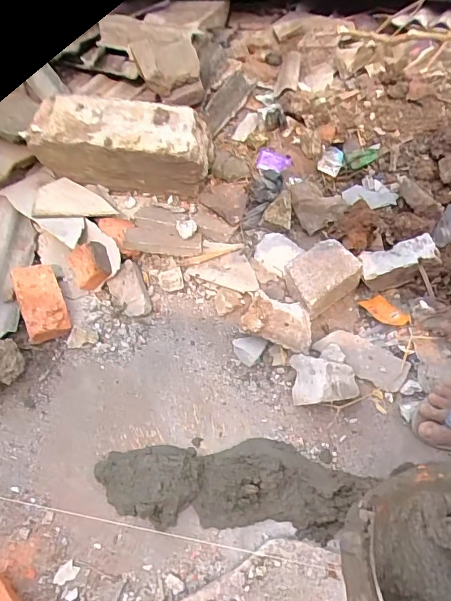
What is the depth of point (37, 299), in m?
0.91
